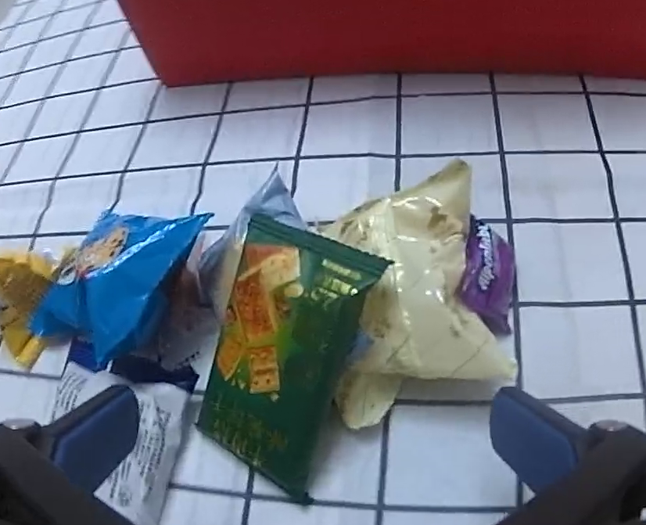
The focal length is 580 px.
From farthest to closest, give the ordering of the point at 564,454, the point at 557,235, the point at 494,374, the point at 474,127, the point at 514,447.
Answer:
the point at 474,127, the point at 557,235, the point at 494,374, the point at 514,447, the point at 564,454

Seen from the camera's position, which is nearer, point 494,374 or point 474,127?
point 494,374

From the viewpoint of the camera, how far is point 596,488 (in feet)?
0.23

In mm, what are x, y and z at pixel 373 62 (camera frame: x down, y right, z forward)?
(-102, 26, 286)

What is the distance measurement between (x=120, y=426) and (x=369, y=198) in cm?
16.3

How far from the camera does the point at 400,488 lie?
0.615ft

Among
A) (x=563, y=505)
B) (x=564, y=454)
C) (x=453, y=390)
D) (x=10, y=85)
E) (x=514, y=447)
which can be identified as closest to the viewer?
(x=563, y=505)

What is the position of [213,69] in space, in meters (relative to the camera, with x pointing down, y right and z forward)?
(-0.107, -0.061, 0.307)

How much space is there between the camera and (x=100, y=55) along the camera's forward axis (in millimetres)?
364

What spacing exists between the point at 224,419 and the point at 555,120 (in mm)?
198

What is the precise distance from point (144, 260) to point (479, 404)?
0.13 metres

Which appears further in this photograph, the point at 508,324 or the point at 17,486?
the point at 508,324

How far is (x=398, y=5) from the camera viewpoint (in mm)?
248

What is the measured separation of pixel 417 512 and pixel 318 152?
0.17m

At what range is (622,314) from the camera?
0.658ft

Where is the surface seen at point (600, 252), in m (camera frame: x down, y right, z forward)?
(-0.004, 0.111, 0.216)

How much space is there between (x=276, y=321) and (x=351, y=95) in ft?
0.49

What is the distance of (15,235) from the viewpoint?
29.1 centimetres

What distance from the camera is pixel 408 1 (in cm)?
24.5

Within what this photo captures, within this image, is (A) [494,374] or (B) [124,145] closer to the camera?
(A) [494,374]

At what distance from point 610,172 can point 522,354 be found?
0.10m

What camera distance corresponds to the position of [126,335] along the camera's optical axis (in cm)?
19.7

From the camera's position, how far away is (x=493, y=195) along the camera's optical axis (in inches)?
9.43
